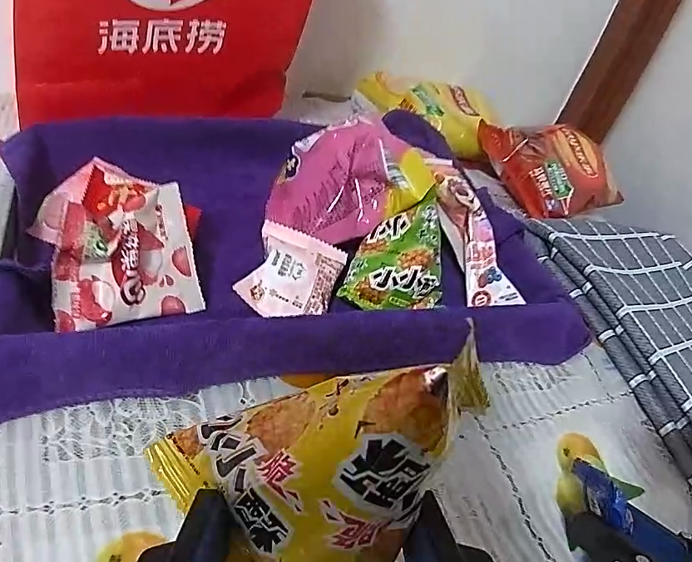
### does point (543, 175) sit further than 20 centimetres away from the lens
yes

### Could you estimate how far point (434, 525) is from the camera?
9.3 centimetres

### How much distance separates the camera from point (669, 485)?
27.2 centimetres

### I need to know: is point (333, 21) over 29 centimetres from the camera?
yes

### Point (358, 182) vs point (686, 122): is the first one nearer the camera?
yes

